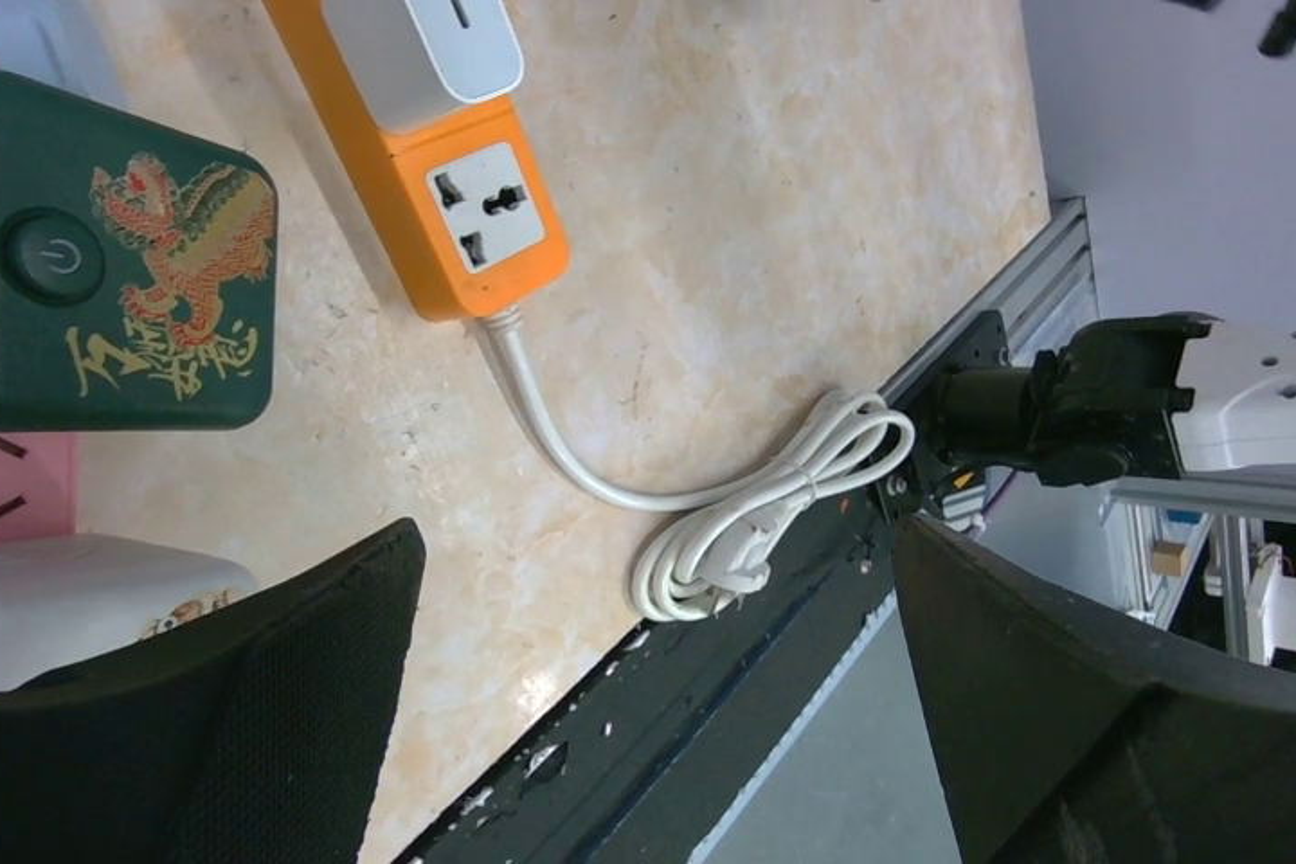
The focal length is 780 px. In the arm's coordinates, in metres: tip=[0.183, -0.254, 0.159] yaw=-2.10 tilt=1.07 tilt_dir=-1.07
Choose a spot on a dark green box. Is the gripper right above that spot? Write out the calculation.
Dark green box: at (78, 254)
Where the gripper would land: (353, 484)
Error right in the picture ≈ -0.086 m
Error up in the picture ≈ 0.047 m
Picture right, in the arm's axes = (cos(yaw), sin(yaw)) = (cos(-2.10), sin(-2.10)) = (-0.505, -0.863)
Picture up, in the arm's axes = (-sin(yaw), cos(yaw)) = (0.863, -0.505)
Move = error right × picture right + error up × picture up = -0.086 × (-0.505, -0.863) + 0.047 × (0.863, -0.505) = (0.084, 0.050) m
New position = tip + move = (0.183, -0.254) + (0.084, 0.050) = (0.267, -0.204) m
Length of the move = √(0.084² + 0.050²) = 0.098 m
Lined up (within 0.02 m)? 0.098 ≥ 0.02, so no
